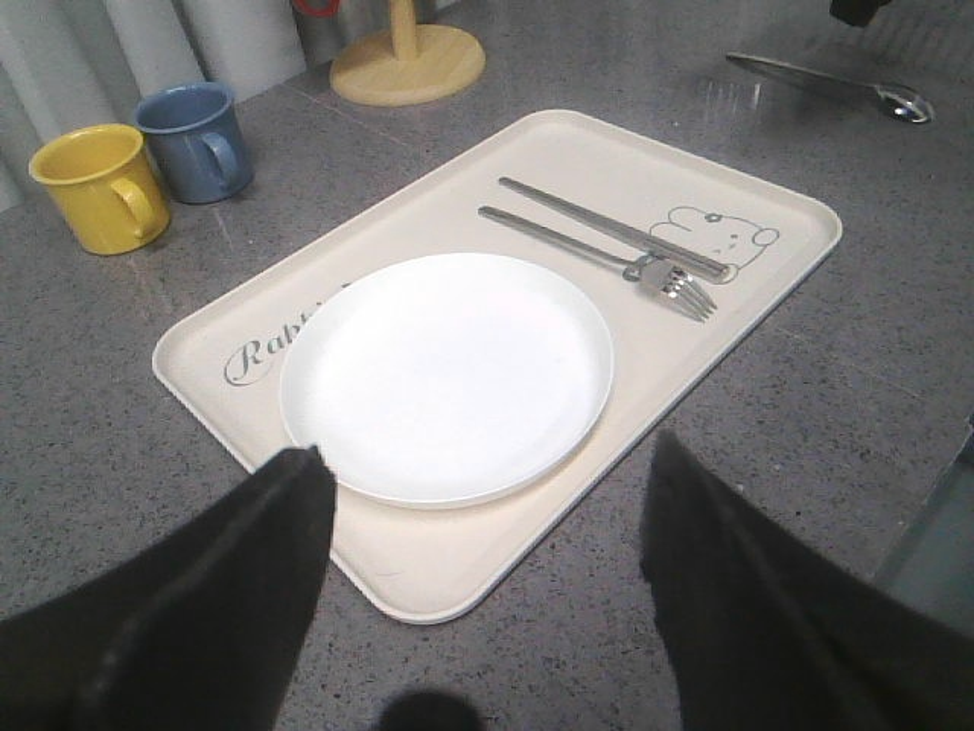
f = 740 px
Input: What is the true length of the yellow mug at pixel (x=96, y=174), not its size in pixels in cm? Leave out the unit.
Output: 9.2
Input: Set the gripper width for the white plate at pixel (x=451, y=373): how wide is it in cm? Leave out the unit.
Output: 18.3
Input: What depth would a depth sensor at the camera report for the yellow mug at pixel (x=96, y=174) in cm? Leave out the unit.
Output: 49.8
